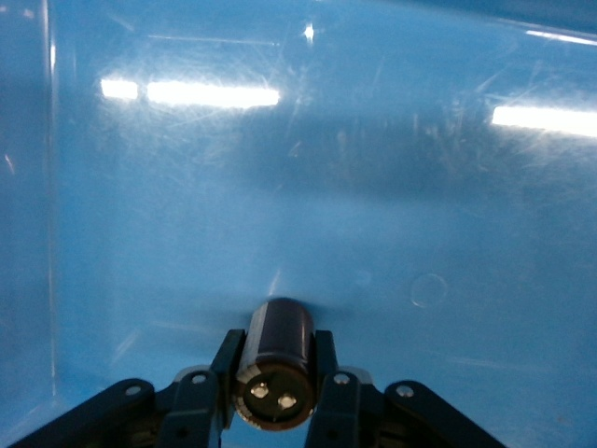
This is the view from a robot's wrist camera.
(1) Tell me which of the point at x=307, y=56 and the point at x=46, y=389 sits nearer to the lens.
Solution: the point at x=307, y=56
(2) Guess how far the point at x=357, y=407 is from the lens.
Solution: 10.1 centimetres
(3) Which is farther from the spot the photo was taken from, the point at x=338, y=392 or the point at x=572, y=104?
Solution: the point at x=572, y=104
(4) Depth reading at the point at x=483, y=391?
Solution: 17.3 centimetres
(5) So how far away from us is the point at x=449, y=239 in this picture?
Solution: 15.4 centimetres
